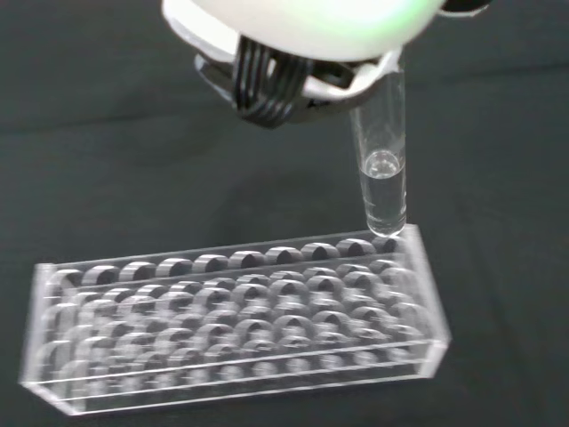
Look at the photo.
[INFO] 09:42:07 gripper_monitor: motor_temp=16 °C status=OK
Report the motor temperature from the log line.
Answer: 16 °C
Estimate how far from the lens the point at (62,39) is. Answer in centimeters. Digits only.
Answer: 60.3
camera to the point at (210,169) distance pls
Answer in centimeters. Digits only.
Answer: 49.6
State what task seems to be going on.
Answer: Placing a tube into a rack
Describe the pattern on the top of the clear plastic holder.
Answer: It has rows of evenly spaced round holes.
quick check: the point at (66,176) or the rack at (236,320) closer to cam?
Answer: rack at (236,320)
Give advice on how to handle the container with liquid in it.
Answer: Grip gently and keep it upright
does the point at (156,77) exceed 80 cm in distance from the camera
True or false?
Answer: false
